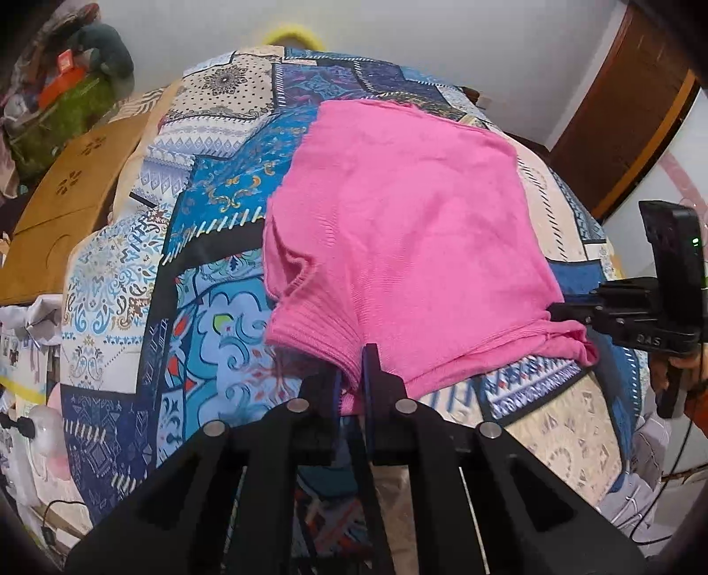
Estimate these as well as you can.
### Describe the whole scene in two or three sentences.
A pink knitted item lies on a bed with a patchwork-patterned cover, and the dark jaws of a gripper reach toward its near edge. At the right, a hand holds another black gripper device that is touching the cloth. Brown cardboard and a clutter of other items are on the left, with a pale wall and a brown door in the background.

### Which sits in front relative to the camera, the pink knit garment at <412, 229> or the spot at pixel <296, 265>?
the spot at pixel <296, 265>

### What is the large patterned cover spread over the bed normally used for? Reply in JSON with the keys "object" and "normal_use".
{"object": "patterned bed cover", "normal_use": "covering a bed or mattress"}

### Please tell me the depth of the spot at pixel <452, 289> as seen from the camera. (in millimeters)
160 mm, roughly.

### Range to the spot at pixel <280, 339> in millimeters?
105 mm from the camera.

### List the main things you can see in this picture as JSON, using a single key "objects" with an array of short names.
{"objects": ["pink knitted cloth item", "patchwork-patterned bed cover", "black gripper jaws", "handheld black gripper device", "hand", "brown cardboard", "brown door", "pale wall", "black cable"]}

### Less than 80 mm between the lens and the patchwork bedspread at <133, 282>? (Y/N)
N.

